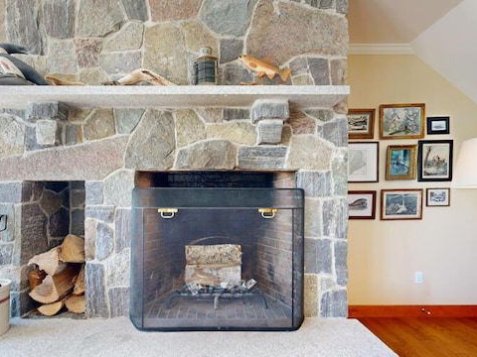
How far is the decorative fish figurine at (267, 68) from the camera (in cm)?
159.1
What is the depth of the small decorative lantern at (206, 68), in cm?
161.4
